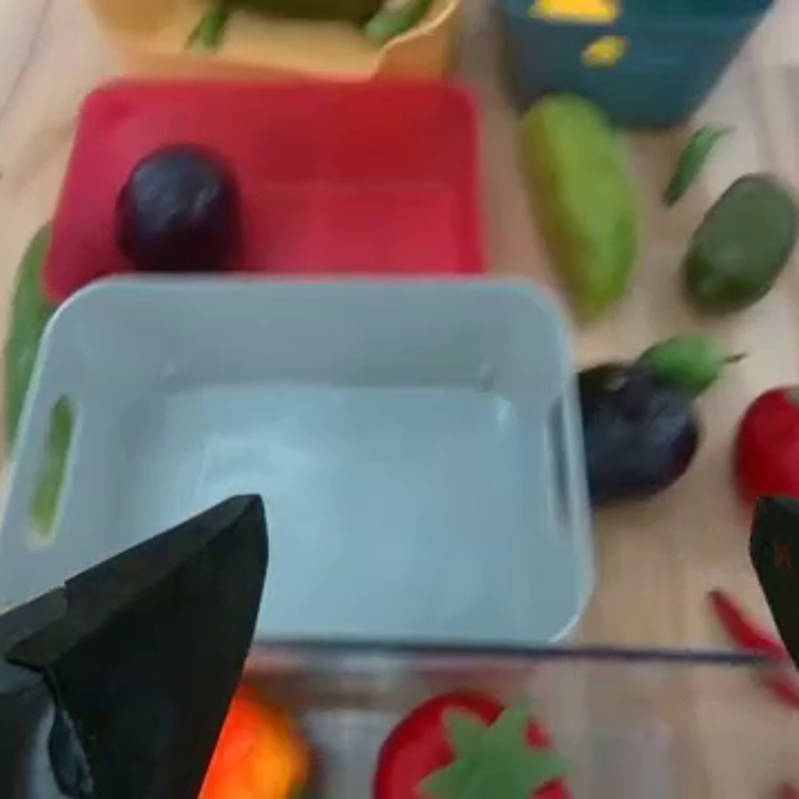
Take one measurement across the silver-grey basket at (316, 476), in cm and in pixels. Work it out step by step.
True size ≈ 19.8 cm
Opposite edges: (16, 445), (584, 463)
Apparent size = √((584 − 16)² + (463 − 445)²) = 568 px
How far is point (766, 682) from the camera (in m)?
0.295
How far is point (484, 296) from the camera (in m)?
0.283
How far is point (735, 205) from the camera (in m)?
0.344
